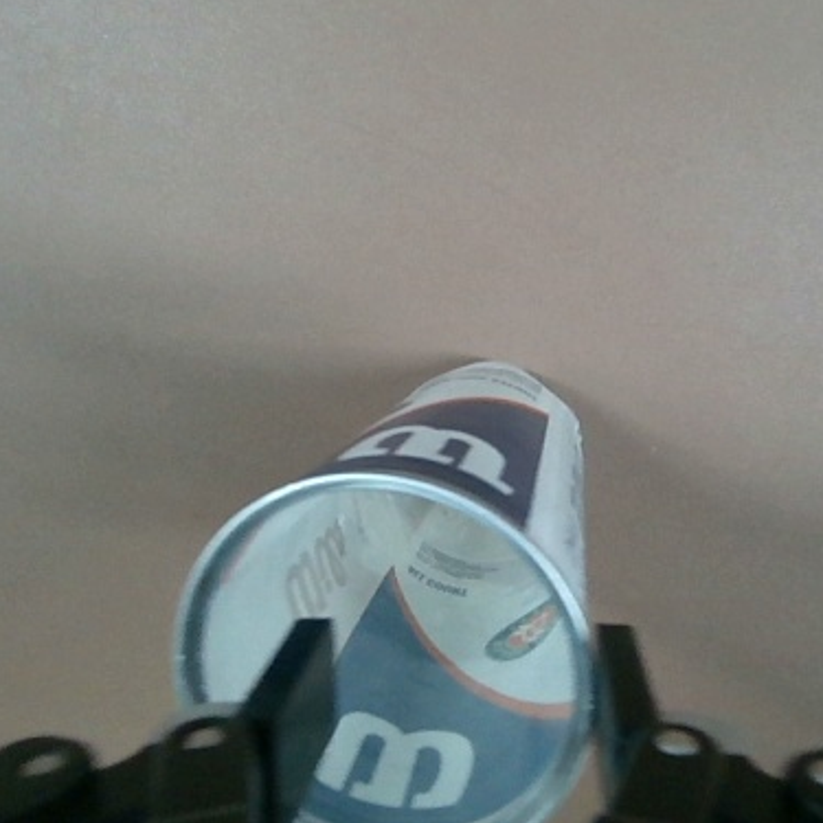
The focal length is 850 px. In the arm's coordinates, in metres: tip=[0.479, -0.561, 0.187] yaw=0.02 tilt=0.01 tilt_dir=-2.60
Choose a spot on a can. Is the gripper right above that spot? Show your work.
Can: at (433, 538)
Spot straight below the gripper: (470, 647)
Gap right in the image ≈ -0.013 m
Gap up in the image ≈ 0.011 m
Image right, in the arm's axes = (cos(yaw), sin(yaw)) = (cos(0.02), sin(0.02)) = (1.000, 0.020)
Image up, in the arm's axes = (-sin(yaw), cos(yaw)) = (-0.020, 1.000)
Move = gap right * image right + gap up * image up = -0.013 * (1.000, 0.020) + 0.011 * (-0.020, 1.000) = (-0.013, 0.011) m
Target = tip + move = (0.479, -0.561) + (-0.013, 0.011) = (0.466, -0.550) m
Length of the move = sqrt((-0.013)^2 + 0.011^2) = 0.017 m
Lined up (within 0.02 m)? 0.017 < 0.02, so yes
